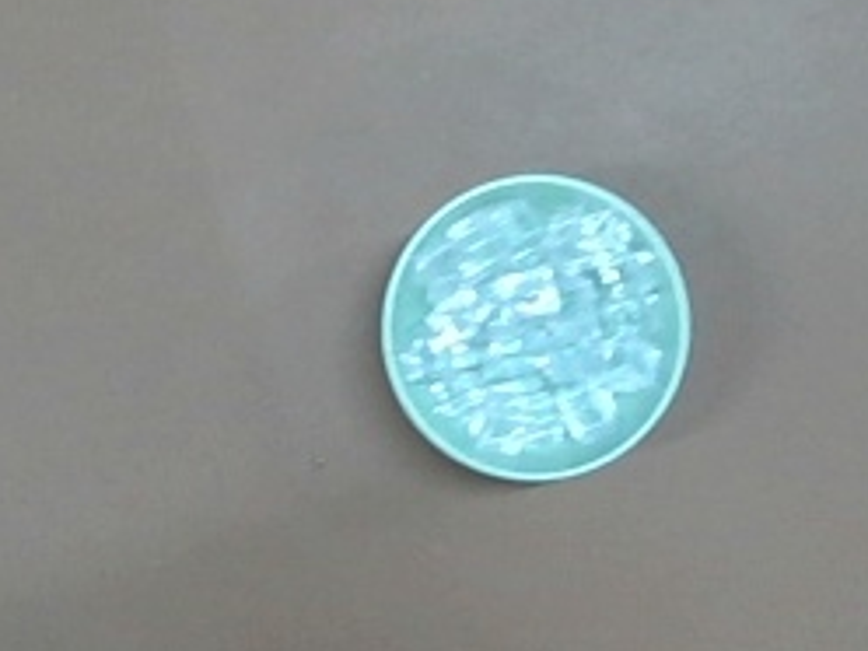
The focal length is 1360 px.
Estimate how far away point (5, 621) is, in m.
0.659
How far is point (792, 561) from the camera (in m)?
0.663
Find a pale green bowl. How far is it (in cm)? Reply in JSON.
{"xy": [666, 330], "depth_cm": 60.8}
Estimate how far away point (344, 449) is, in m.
0.654
